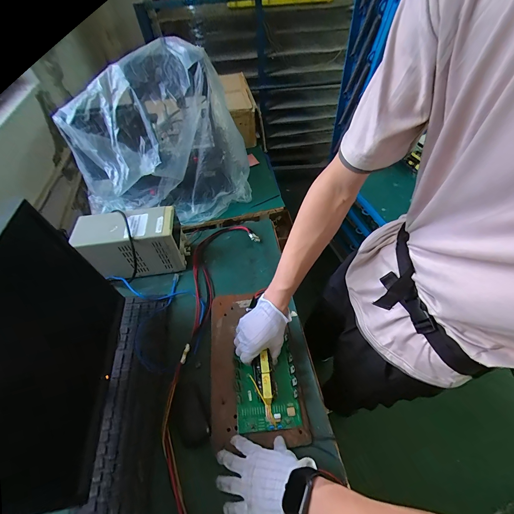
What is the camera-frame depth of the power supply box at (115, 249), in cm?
70.5
